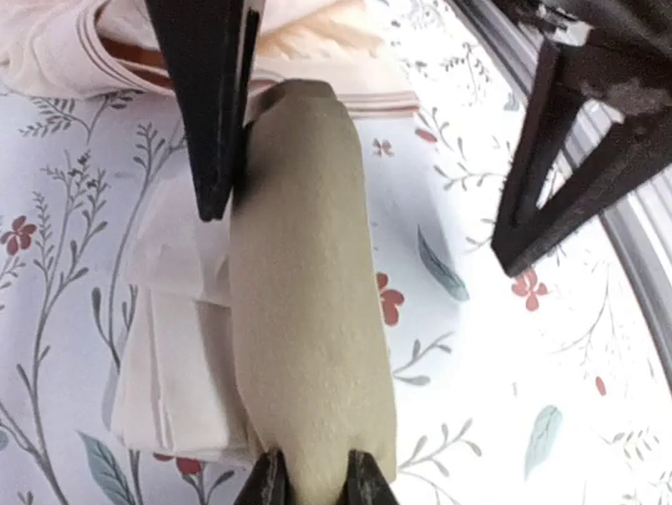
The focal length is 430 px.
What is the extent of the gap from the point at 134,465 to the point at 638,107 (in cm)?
15.5

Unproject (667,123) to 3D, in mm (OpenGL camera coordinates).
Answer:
(76, 29, -75)

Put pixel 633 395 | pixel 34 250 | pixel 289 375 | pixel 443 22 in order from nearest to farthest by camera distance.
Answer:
pixel 289 375 < pixel 34 250 < pixel 633 395 < pixel 443 22

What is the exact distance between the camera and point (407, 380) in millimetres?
124

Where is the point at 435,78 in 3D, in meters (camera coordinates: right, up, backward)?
(0.054, 0.092, -0.213)

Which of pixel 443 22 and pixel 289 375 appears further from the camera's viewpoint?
pixel 443 22

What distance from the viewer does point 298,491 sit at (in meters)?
0.077

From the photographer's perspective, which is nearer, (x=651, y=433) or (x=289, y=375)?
(x=289, y=375)

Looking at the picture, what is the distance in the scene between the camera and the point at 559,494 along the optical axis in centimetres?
11.3

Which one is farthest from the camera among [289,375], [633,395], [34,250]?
[633,395]

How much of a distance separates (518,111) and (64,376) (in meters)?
0.241

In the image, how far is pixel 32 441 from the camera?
8.8cm

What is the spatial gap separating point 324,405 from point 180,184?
3.74 inches

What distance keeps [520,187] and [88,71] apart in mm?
154

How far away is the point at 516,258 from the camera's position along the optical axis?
0.122 metres

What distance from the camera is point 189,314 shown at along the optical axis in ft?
0.375

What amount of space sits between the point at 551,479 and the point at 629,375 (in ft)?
0.202

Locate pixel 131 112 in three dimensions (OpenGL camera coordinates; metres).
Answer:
(-0.082, 0.057, -0.154)

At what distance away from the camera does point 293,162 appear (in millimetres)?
102

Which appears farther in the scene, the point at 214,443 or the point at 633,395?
the point at 633,395

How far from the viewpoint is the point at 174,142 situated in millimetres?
151

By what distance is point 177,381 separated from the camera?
10.4 centimetres

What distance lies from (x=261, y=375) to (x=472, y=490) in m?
0.074
